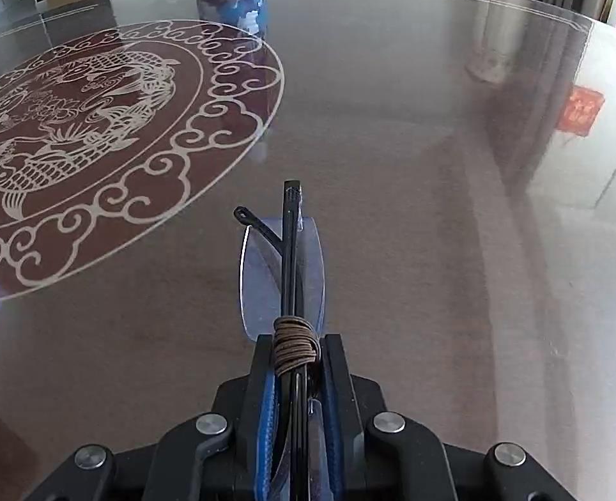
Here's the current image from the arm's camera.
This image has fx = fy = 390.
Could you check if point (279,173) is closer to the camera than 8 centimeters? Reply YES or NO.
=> NO
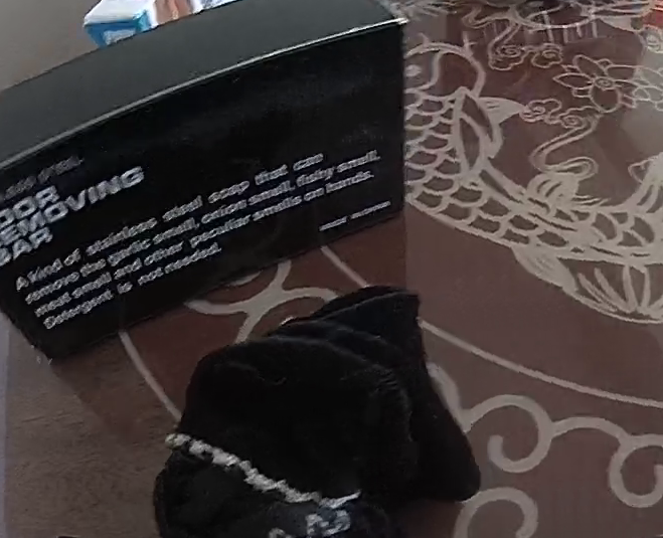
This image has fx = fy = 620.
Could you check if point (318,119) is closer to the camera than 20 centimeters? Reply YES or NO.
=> YES
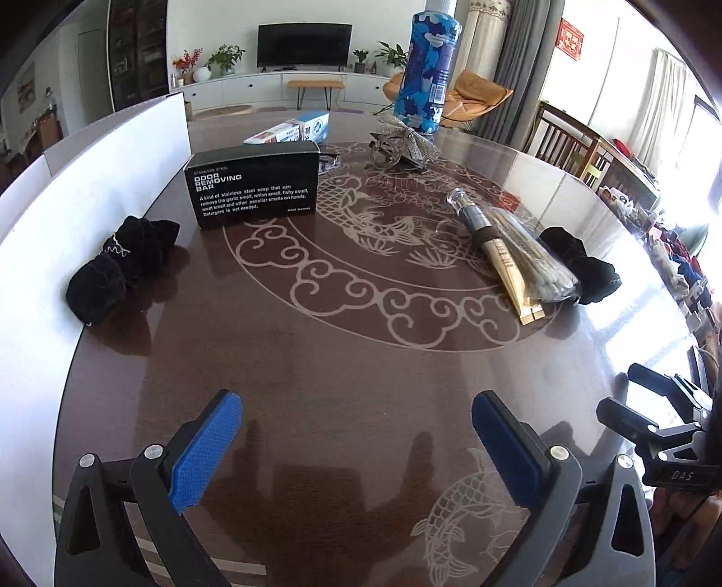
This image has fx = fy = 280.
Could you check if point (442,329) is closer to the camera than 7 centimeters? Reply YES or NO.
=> NO
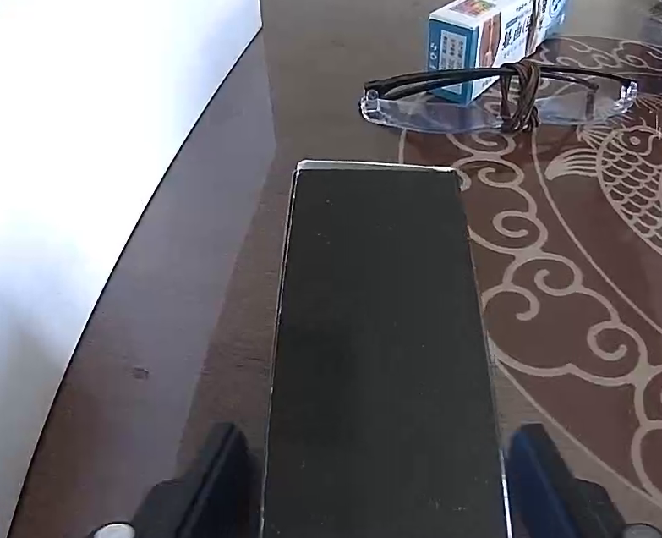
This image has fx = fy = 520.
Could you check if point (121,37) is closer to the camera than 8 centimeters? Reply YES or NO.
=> NO
